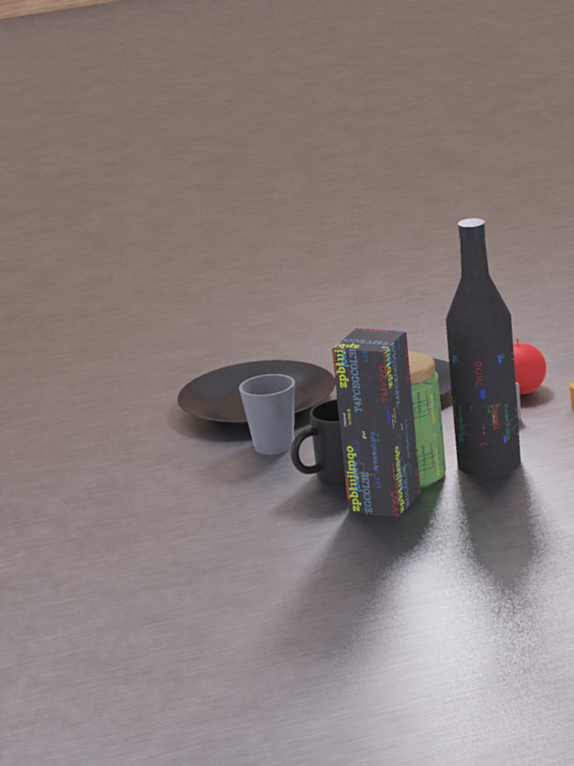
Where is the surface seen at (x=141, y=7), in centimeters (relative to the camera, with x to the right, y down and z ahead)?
(-40.2, -103.7, 528.1)

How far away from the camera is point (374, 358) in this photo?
6.896ft

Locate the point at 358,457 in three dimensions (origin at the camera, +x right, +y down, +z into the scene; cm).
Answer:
(8.1, 8.4, 216.2)

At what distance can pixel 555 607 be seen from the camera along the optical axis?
1.94 metres

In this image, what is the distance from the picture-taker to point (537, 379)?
243.7 centimetres

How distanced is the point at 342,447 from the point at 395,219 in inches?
43.93

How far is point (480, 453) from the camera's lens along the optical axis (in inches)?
88.03

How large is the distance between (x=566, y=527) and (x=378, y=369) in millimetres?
271

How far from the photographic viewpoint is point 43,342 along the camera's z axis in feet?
9.32

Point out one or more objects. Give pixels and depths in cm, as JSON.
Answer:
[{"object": "plate", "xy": [224, 393], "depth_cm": 256.3}, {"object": "box", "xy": [377, 421], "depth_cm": 213.2}]

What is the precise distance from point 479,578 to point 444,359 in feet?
2.09

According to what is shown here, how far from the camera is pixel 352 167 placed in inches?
139.53

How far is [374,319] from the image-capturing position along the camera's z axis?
109.53 inches

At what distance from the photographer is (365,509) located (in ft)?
7.17

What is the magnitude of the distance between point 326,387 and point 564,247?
2.133 ft

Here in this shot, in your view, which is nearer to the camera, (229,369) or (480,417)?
(480,417)

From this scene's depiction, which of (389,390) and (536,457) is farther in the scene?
(536,457)

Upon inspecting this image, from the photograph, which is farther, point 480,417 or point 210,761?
point 480,417
